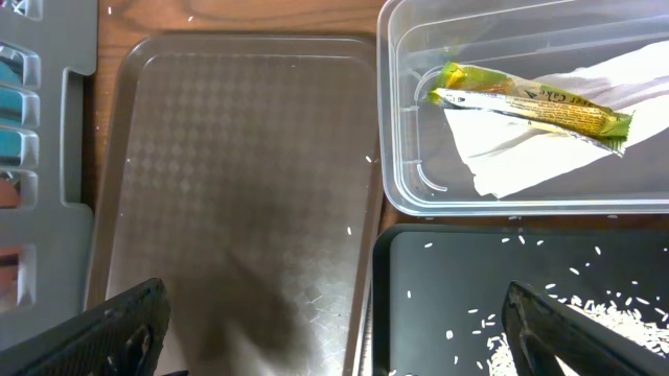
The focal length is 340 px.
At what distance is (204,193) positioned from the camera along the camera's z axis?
1.138ft

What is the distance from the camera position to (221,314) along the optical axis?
335 millimetres

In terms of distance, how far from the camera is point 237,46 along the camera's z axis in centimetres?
34.3

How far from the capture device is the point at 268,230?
325mm

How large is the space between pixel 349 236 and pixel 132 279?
0.250 metres

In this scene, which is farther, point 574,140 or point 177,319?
point 177,319

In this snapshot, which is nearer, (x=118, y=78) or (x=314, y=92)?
(x=314, y=92)

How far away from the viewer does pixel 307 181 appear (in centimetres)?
31.6

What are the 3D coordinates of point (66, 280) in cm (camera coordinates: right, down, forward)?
(-27.3, 9.7, 34.6)

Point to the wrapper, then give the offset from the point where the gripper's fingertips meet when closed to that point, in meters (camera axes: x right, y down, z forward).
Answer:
[528, 99], offset (0.143, -0.098, 0.149)

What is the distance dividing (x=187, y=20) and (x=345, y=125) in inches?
8.55

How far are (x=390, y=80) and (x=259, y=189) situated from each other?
0.170 metres

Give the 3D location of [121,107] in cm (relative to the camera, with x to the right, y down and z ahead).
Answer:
(-23.7, -9.0, 38.0)

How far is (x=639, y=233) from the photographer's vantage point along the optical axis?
0.241 m

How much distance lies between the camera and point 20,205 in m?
0.315

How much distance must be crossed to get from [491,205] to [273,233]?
7.52 inches

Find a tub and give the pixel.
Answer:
(392, 104)

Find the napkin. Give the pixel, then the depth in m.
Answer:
[502, 157], 0.254 m

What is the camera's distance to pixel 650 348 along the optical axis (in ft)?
0.773

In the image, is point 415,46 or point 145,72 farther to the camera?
point 145,72
